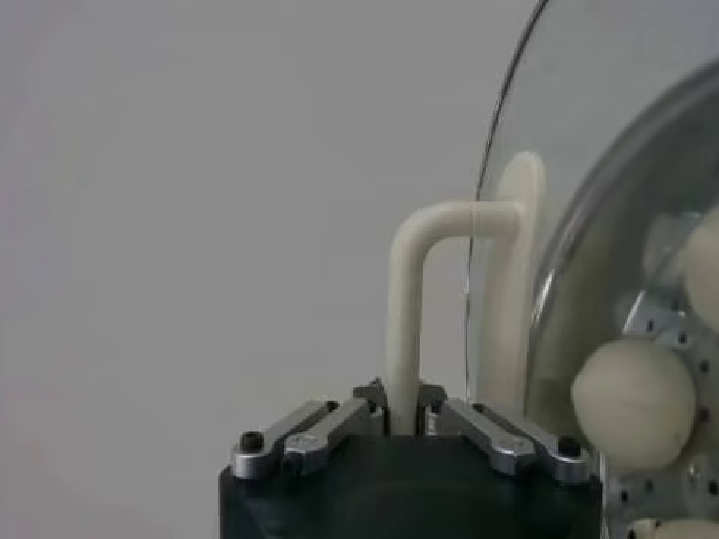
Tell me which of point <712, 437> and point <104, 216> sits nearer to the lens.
Point <712, 437>

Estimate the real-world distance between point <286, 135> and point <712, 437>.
~45.3 centimetres

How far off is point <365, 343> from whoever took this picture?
~54.4 centimetres

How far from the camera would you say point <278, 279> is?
~53.8 centimetres

